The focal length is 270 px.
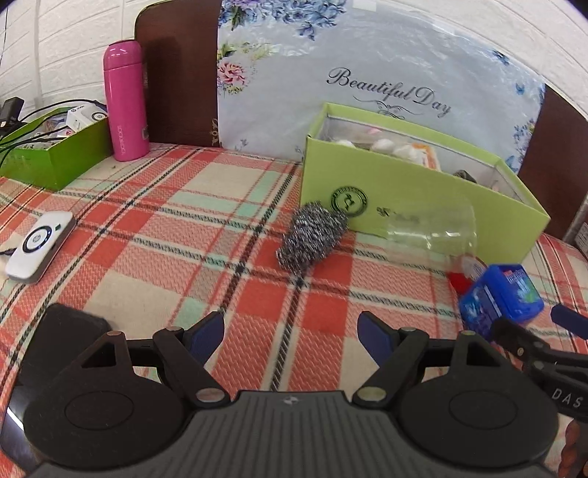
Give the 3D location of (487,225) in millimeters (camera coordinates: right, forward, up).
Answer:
(199, 224, 24)

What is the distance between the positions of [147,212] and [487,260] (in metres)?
0.383

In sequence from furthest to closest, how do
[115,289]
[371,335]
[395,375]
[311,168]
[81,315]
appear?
[311,168] > [115,289] > [81,315] > [371,335] > [395,375]

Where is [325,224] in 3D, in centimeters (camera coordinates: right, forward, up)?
(2.8, 22.0, 2.0)

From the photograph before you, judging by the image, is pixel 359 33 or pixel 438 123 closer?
pixel 359 33

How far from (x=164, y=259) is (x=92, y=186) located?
199mm

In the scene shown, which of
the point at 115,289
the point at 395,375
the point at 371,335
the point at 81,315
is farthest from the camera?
the point at 115,289

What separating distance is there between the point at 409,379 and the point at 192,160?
0.378 metres

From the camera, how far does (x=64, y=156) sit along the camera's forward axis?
27.1 cm

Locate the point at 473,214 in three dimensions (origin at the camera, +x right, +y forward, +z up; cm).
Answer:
(17.5, 21.8, 3.3)

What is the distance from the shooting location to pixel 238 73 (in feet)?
1.044

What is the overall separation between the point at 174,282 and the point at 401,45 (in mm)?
373

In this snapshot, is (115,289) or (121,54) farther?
(121,54)

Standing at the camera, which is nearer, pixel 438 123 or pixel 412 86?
pixel 412 86

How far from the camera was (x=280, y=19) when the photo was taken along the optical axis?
0.853 ft

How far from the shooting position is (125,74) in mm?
280

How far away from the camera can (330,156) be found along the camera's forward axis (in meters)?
0.224

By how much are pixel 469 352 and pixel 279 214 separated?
0.227 meters

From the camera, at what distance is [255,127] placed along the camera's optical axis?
374mm

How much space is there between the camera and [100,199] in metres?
0.270

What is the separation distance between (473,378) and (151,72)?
0.509 meters

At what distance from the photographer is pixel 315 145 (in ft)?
0.722

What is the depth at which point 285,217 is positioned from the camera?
27.7 centimetres
